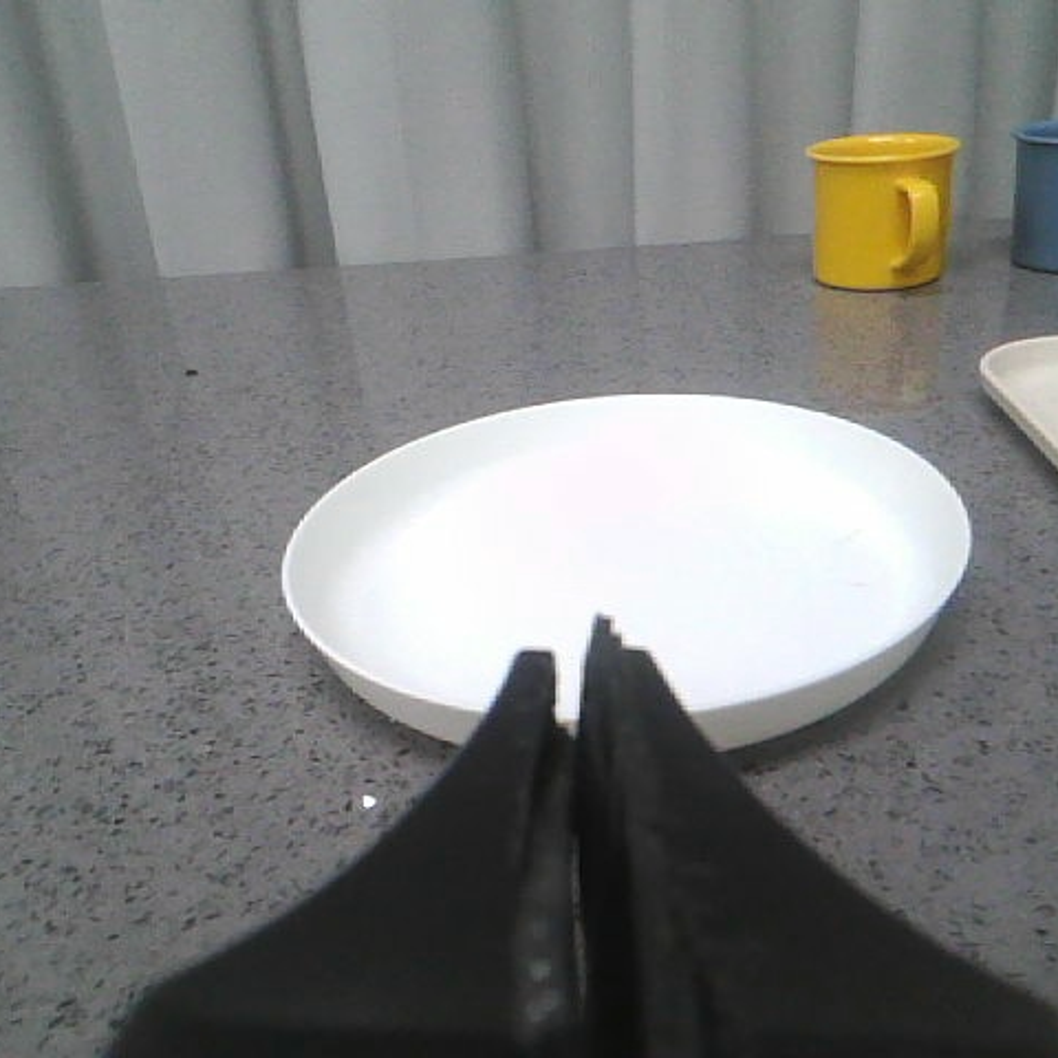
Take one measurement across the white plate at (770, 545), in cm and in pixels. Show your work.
Physical size ≈ 17.2 cm
Opposite edges: (285, 560), (959, 576)
Size in pixels = √((959 − 285)² + (576 − 560)²) = 674 px
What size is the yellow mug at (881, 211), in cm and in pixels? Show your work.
Physical size ≈ 6.7 cm
Opposite edges: (816, 211), (948, 211)
Size in pixels = 948 − 816 = 132 px
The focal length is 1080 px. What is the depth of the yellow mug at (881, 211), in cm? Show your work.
Distance = focal length × physical size ÷ size in pixels = 1080 × 6.7 ÷ 132 = 54.8 cm
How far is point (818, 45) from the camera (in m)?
0.674
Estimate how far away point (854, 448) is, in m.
0.336
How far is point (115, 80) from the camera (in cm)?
67.0
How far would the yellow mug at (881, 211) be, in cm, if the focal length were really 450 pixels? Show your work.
Distance = focal length × physical size ÷ size in pixels = 450 × 6.7 ÷ 132 = 22.8 cm
